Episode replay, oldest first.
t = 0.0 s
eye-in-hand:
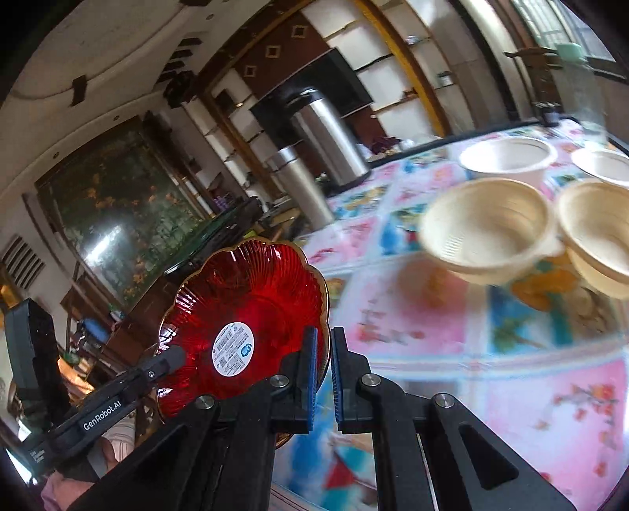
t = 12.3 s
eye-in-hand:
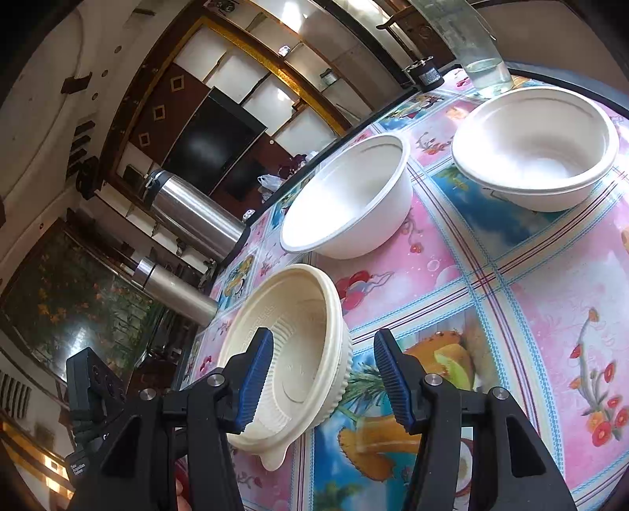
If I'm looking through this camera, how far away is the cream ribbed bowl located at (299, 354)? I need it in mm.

201 mm

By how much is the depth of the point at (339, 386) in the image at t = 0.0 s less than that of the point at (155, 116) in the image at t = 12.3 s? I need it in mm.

1638 mm

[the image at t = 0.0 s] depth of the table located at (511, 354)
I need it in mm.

133 mm

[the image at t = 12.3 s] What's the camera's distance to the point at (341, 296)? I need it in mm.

208 mm

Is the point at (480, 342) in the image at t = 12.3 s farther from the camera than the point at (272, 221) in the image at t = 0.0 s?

no

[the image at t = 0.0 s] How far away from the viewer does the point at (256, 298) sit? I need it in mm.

190 mm

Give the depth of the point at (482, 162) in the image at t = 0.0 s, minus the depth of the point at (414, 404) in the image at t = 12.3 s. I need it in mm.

218 mm

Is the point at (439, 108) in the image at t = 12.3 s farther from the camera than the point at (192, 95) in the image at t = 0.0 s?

no

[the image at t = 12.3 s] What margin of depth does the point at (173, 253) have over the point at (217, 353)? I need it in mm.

2499 mm

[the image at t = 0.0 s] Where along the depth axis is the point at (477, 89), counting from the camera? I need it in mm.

1337 mm

